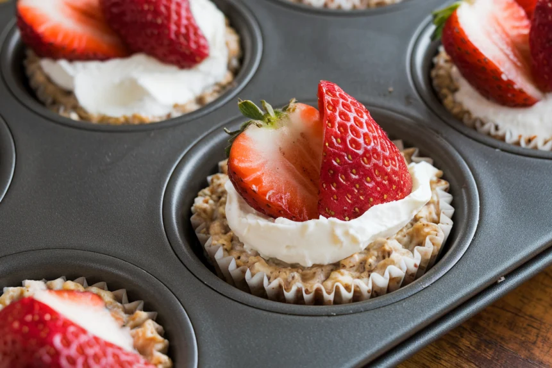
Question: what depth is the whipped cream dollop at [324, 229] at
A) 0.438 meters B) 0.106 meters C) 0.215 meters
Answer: C)

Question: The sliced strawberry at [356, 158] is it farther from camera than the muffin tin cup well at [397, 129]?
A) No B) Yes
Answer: A)

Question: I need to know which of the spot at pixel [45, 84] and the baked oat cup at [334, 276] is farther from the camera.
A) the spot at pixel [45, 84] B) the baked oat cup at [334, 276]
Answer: A)

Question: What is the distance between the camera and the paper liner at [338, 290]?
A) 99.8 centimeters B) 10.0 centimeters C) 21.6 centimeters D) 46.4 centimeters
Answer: C)

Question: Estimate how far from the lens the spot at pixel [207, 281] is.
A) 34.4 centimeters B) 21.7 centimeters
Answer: B)

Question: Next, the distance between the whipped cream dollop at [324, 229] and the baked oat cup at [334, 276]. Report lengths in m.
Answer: 0.011 meters

